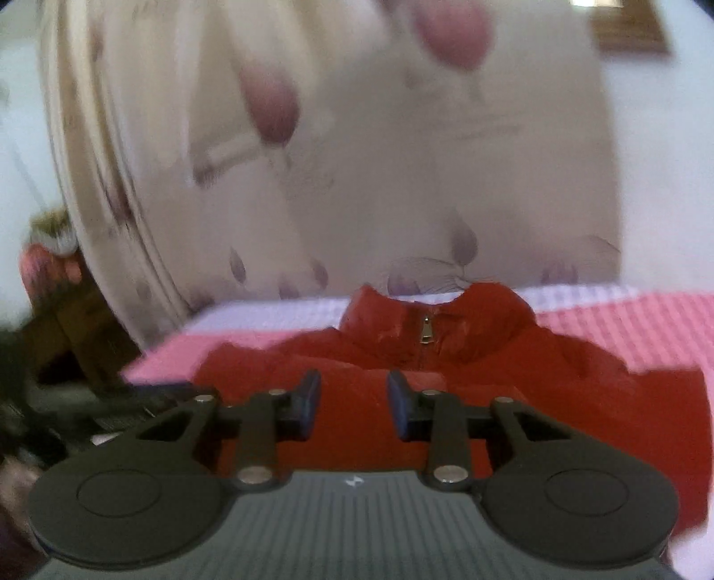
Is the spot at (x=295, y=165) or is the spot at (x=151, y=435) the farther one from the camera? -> The spot at (x=295, y=165).
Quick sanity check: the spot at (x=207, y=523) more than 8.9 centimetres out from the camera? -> No.
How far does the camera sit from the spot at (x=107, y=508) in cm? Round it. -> 4 centimetres.
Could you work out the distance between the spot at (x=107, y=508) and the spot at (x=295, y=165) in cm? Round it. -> 49 centimetres.
